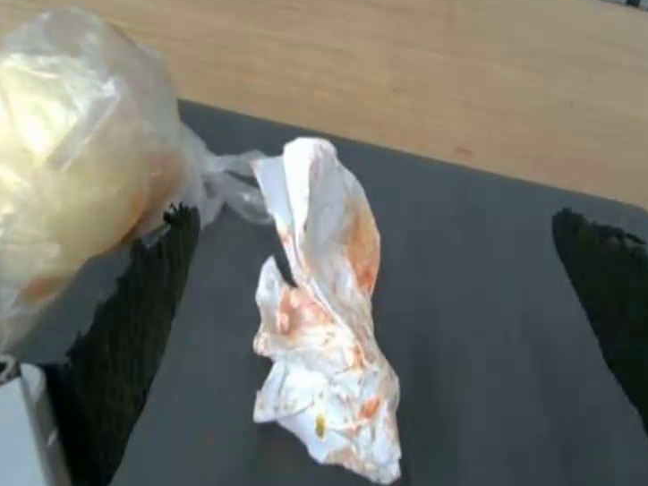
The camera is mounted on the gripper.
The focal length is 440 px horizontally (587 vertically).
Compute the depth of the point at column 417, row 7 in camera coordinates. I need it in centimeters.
About 37.2 centimeters.
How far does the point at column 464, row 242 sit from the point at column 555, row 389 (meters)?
Best guess: 0.068 meters.
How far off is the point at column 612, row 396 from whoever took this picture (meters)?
Depth: 0.189 meters.
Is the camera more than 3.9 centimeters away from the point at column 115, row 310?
yes
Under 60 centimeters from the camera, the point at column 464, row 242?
yes
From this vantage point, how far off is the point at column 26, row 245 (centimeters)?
That's 15.6 centimeters.
